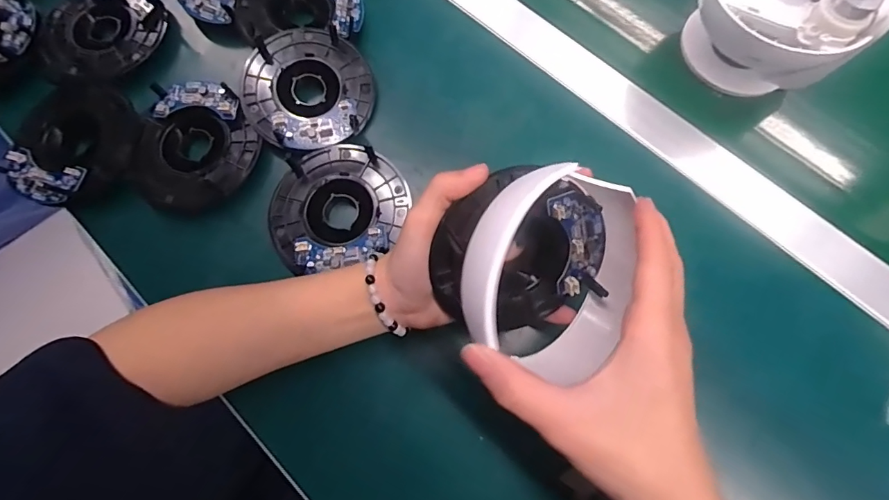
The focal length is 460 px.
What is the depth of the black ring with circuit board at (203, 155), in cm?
35.2
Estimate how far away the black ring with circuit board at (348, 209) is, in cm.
33.9
